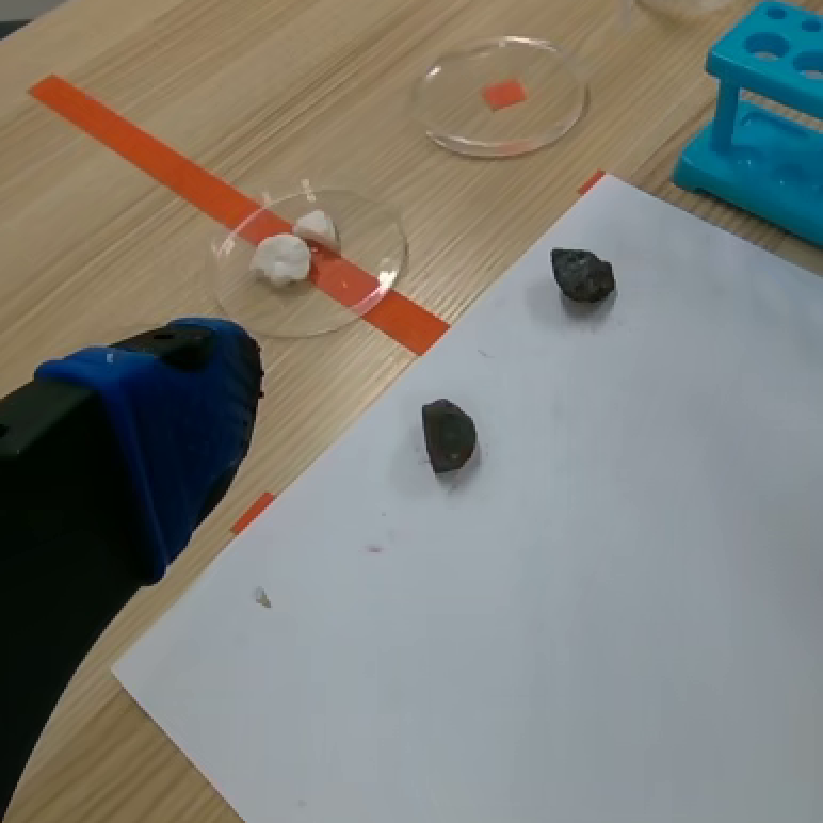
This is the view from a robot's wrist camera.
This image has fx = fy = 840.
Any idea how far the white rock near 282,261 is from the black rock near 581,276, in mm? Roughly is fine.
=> 136 mm
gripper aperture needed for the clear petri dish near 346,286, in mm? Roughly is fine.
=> 94 mm
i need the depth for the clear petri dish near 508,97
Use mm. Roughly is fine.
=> 456 mm
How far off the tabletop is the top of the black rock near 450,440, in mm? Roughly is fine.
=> 15 mm
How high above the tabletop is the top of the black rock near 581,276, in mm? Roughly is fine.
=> 20 mm
